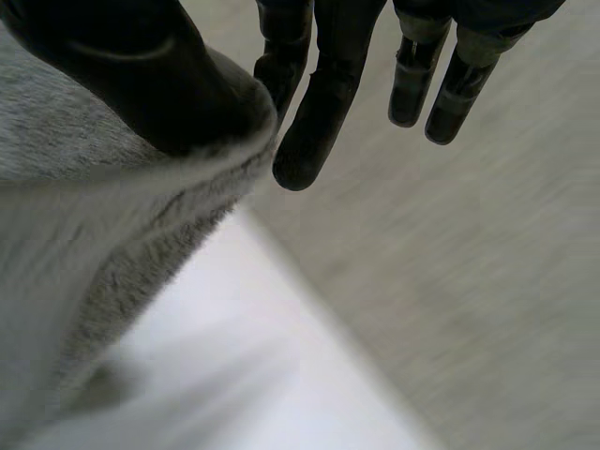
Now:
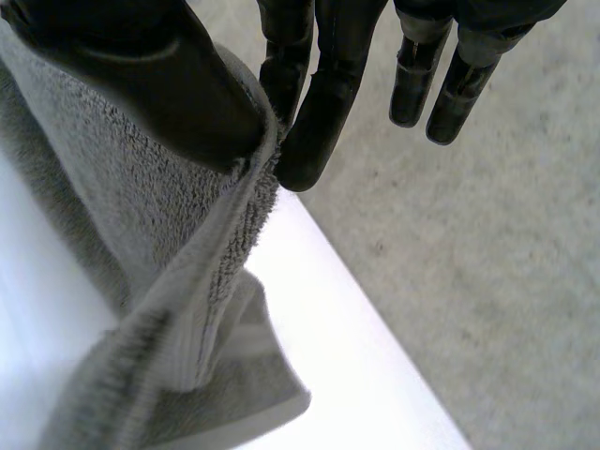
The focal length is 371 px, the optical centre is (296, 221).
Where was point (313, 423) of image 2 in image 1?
out of view
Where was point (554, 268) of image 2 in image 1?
[532, 277]
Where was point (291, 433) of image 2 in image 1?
out of view
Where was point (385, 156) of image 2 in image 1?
[347, 161]
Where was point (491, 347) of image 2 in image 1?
[470, 366]
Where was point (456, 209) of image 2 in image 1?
[425, 216]
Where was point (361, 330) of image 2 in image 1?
[327, 355]
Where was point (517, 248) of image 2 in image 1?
[491, 257]
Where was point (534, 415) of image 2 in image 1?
[520, 440]
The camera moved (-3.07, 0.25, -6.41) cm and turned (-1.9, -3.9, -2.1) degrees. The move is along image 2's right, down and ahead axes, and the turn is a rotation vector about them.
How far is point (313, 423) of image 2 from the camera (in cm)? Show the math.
In image 1: out of view, so can't triangulate
Depth: about 41.8 cm
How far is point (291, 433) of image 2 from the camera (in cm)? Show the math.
In image 1: out of view, so can't triangulate
Depth: about 39.4 cm
